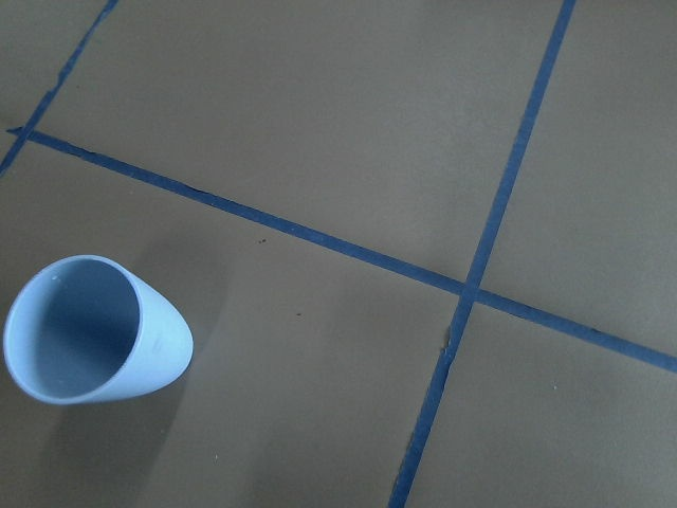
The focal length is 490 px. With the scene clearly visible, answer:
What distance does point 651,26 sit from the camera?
1.343 ft

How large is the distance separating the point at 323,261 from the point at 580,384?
7.72 inches

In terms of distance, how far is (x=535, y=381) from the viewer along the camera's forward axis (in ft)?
1.084

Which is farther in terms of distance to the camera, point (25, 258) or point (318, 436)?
point (25, 258)

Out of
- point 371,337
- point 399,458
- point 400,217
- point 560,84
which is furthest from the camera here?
point 560,84

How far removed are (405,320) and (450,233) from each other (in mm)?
74

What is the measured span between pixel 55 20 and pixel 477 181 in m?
0.422

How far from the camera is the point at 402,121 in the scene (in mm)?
401

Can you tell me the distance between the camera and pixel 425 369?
339 millimetres

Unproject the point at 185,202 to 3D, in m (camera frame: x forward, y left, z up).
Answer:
(0.393, 0.124, 0.040)

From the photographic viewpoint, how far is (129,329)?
1.164 feet

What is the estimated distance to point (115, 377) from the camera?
0.816ft

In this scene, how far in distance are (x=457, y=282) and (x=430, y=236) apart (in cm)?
4.0

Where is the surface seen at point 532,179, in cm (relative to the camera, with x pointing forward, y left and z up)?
(37.6, -14.8, 5.6)

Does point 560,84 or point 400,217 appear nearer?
point 400,217

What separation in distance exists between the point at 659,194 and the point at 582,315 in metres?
0.114

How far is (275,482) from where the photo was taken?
1.063 feet

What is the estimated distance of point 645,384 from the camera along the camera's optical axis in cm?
32.4

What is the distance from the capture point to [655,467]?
1.013ft

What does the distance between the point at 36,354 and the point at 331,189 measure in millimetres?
226

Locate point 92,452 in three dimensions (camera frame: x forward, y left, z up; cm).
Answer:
(33.9, 17.2, -13.9)

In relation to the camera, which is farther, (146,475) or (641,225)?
(641,225)

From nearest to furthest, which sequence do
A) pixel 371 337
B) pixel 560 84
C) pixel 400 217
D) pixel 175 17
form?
pixel 371 337 < pixel 400 217 < pixel 560 84 < pixel 175 17
